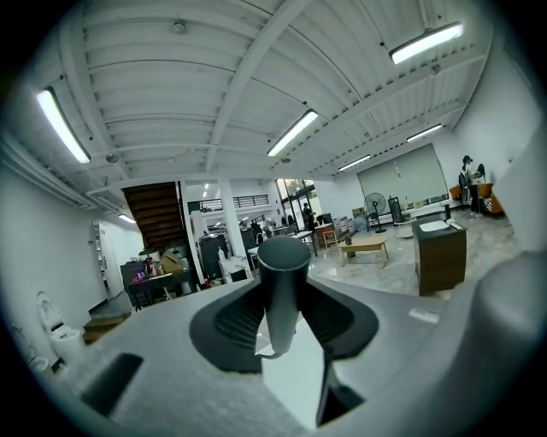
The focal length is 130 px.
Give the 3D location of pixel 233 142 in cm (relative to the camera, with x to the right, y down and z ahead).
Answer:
(-85.4, -142.2, 223.8)

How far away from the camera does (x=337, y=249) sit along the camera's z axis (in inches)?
150.80

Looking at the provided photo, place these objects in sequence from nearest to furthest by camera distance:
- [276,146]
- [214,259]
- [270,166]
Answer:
1. [276,146]
2. [214,259]
3. [270,166]

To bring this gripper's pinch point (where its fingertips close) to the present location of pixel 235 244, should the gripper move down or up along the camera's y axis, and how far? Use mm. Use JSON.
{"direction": "down", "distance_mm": 565}

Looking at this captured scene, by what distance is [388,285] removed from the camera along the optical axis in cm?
135.0

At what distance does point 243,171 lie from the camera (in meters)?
3.283

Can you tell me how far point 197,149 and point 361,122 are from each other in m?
3.477

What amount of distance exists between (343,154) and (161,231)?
6.241 metres

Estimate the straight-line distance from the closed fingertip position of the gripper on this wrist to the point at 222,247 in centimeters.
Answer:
298.0

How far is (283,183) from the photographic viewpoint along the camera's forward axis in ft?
18.517

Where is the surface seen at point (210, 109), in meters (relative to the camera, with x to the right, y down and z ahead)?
(-0.925, -1.471, 1.359)

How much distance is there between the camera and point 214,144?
1.853 metres

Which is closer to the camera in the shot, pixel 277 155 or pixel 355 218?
pixel 277 155

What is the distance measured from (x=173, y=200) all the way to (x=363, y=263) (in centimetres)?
475.0

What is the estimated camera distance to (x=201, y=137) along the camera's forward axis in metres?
1.818

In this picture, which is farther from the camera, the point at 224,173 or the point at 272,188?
the point at 272,188

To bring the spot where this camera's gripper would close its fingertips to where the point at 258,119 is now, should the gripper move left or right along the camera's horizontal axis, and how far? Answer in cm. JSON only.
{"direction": "left", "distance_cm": 32.4}

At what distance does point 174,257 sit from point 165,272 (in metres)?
0.366

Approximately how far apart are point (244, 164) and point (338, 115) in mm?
2427

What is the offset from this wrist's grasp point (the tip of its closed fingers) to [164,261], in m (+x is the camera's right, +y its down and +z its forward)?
(-2.039, 0.767, 1.696)

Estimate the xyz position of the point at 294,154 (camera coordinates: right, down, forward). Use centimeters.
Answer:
(41.7, -154.3, 305.5)

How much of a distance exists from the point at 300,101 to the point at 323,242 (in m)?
4.273

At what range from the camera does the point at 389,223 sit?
459.4 cm

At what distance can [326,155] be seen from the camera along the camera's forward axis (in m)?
3.731

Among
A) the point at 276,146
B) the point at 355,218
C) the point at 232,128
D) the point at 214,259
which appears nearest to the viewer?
the point at 232,128

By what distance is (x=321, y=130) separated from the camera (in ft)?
7.606

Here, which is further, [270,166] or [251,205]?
[251,205]
